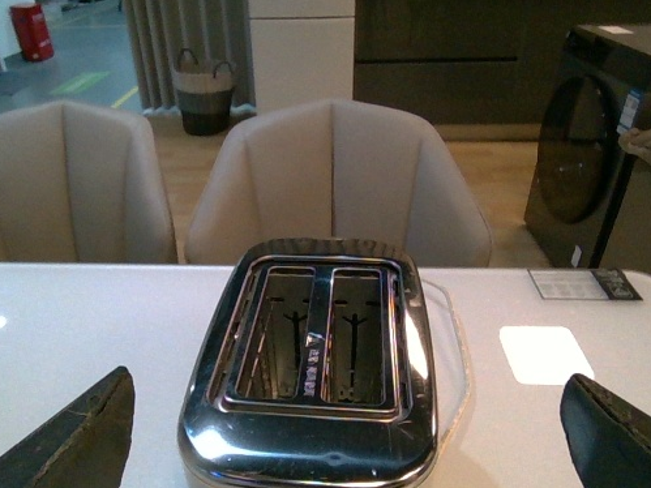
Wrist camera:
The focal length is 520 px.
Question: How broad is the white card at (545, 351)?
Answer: 93mm

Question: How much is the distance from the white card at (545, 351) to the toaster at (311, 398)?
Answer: 419mm

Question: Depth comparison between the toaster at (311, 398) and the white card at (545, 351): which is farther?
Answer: The white card

